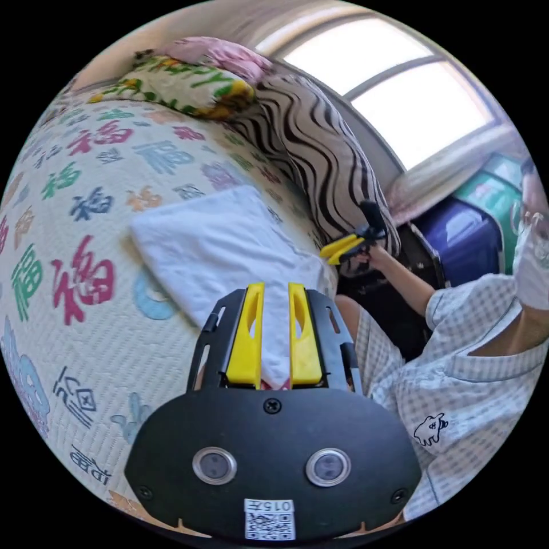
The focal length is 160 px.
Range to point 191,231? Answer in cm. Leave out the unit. 27.4
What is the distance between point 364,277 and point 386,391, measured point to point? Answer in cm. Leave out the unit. 47.7
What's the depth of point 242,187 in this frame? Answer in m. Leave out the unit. 0.444
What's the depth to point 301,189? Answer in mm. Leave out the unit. 776
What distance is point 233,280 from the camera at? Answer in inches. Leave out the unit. 11.7
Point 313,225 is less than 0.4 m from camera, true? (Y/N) N
